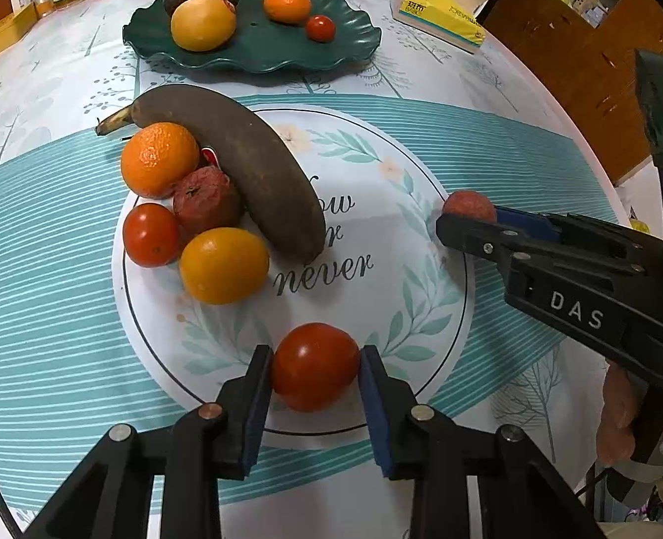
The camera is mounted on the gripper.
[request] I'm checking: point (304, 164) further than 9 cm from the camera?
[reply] Yep.
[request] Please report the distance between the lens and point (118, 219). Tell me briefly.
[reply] From the viewpoint of this photo, point (118, 219) is 12.7 cm away.
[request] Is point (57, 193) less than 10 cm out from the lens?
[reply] Nope.
